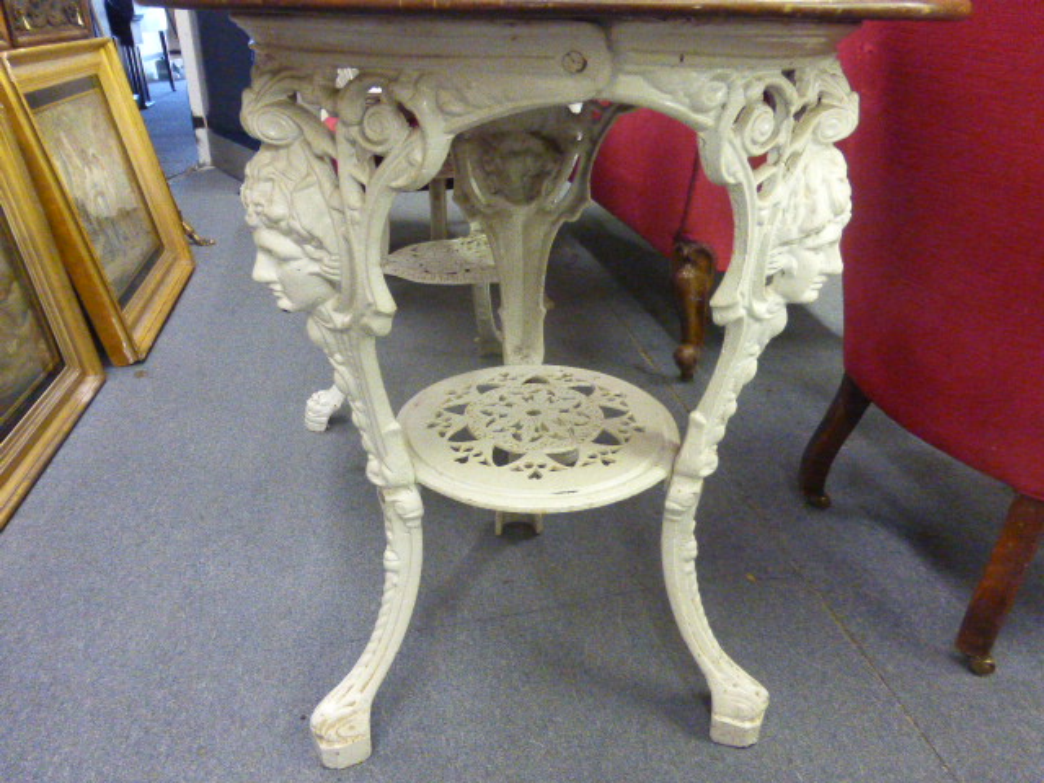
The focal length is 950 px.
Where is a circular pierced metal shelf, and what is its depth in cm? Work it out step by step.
Pixel: (539, 437)
Endpoints: (405, 431), (676, 441)
Size in the image = √((676 - 405)² + (441 - 431)²) = 271 px
True size ≈ 30.1 cm
Depth = focal length · true size / size in the image = 950 · 30.1 / 271 = 105.5 cm
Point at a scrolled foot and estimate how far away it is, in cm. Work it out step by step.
Pixel: (738, 710)
Endpoints: (731, 746), (746, 672)
Size in the image = √((746 - 731)² + (746 - 672)²) = 76 px
True size ≈ 7.9 cm
Depth = focal length · true size / size in the image = 950 · 7.9 / 76 = 98.8 cm
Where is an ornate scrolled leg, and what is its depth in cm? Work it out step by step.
Pixel: (341, 310)
Endpoints: (322, 75), (366, 756)
Size in the image = √((366 - 322)² + (756 - 75)²) = 682 px
True size ≈ 59.1 cm
Depth = focal length · true size / size in the image = 950 · 59.1 / 682 = 82.3 cm
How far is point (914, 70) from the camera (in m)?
1.01
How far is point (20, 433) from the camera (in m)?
1.43
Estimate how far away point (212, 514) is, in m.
1.34
